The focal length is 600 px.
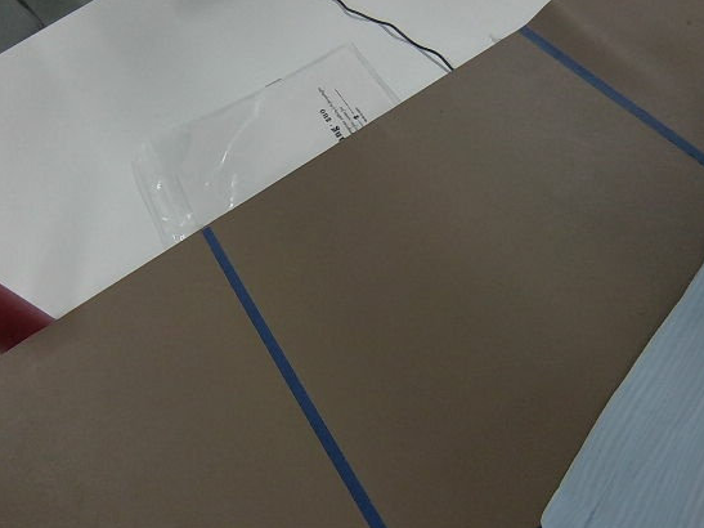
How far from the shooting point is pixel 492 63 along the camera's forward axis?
0.626m

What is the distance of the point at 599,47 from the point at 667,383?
356mm

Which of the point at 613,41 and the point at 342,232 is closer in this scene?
the point at 342,232

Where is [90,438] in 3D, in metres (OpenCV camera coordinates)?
(-0.222, 0.149, 0.515)

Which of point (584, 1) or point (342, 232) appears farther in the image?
point (584, 1)

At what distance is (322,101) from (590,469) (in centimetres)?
57.2

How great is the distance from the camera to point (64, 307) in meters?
0.727

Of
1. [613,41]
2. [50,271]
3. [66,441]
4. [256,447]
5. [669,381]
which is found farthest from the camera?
[50,271]

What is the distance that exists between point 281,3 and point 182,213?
0.397m

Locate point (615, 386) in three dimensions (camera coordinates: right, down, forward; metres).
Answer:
(0.195, 0.091, 0.436)

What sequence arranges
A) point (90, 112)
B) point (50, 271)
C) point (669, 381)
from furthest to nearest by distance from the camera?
point (90, 112)
point (50, 271)
point (669, 381)

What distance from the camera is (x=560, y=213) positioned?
519mm

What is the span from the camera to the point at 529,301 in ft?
1.591

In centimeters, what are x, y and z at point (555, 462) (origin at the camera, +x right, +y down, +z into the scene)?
(14.4, 14.1, 42.0)

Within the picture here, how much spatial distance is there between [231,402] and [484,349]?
0.214 meters

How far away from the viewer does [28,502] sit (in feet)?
1.634

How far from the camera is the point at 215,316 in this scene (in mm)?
548

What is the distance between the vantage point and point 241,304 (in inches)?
21.57

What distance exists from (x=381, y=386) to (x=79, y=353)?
289 millimetres

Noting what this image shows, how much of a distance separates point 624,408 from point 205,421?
0.327 m

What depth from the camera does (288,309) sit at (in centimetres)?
53.4

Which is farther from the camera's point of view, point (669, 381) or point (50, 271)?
point (50, 271)

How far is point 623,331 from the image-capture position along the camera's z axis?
1.493 ft
